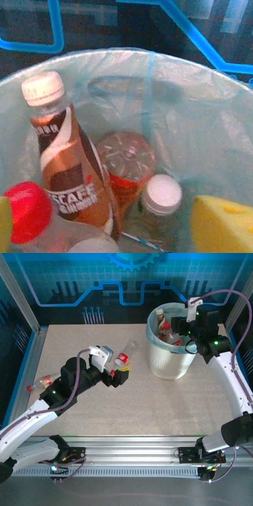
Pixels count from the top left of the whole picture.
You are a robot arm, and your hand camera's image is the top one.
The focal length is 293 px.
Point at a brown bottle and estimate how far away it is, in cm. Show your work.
Position in the image: (69, 166)
Endpoints: (40, 168), (96, 150)
Size in pixels = √((96 - 40)² + (168 - 150)²) = 59 px
Real size ≈ 4.9 cm
Depth = focal length × real size / size in pixels = 293 × 4.9 / 59 = 24.3 cm
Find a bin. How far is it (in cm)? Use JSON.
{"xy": [214, 137], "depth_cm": 24.6}
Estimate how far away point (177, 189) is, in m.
0.301
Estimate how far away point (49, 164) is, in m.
0.235
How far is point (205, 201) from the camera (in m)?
0.084
